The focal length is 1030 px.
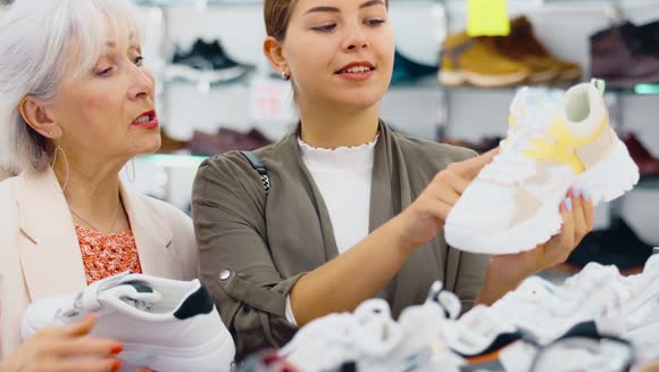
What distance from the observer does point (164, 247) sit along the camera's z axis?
1.89m

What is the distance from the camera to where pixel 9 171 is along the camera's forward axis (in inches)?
75.1

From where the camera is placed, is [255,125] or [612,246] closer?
[612,246]

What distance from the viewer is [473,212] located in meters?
1.37

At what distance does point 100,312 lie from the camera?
4.38ft

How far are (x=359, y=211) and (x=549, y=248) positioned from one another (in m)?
0.37

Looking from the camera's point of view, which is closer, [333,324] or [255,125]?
[333,324]

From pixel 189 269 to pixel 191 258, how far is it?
0.8 inches

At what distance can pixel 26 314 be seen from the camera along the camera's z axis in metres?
1.47

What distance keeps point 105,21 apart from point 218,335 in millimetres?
639

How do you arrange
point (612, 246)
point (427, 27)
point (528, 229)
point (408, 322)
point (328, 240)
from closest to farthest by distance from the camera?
point (408, 322)
point (528, 229)
point (328, 240)
point (612, 246)
point (427, 27)

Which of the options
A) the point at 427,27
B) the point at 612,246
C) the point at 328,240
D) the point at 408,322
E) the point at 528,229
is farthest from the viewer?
the point at 427,27

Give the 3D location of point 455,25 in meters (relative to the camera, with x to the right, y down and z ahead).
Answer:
(0.58, -0.75, 4.76)

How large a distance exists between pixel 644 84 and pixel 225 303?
2733mm

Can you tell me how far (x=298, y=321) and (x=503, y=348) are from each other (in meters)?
0.45

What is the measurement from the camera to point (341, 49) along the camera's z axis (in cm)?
166

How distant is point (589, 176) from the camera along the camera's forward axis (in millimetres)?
1475

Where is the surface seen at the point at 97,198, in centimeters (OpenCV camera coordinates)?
(-42, 2, 185)

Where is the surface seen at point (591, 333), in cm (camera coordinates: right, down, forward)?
(28, 16, 111)

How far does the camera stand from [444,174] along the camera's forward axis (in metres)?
1.44

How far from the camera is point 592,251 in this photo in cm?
396

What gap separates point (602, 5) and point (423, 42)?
2.95 ft

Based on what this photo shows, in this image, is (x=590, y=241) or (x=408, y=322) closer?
(x=408, y=322)
